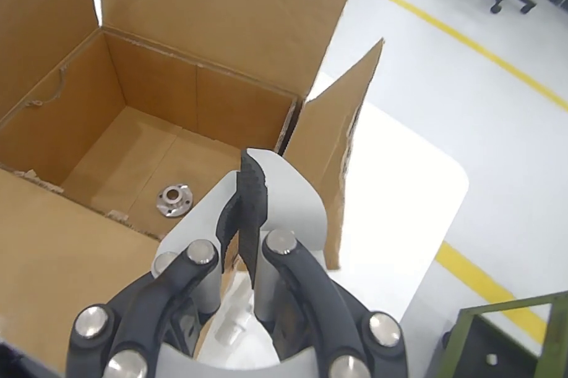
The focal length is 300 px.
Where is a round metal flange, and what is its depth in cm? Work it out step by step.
Position in the image: (174, 201)
Opposite edges: (157, 203), (192, 198)
Size in pixels = √((192 − 157)² + (203 − 198)²) = 35 px
Real size ≈ 5.4 cm
Distance = focal length × real size ÷ size in pixels = 300 × 5.4 ÷ 35 = 46.3 cm
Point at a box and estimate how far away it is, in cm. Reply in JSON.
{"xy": [78, 117], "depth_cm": 43.3}
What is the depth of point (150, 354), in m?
0.06
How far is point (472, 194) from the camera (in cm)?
125.6
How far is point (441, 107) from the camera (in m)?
1.50
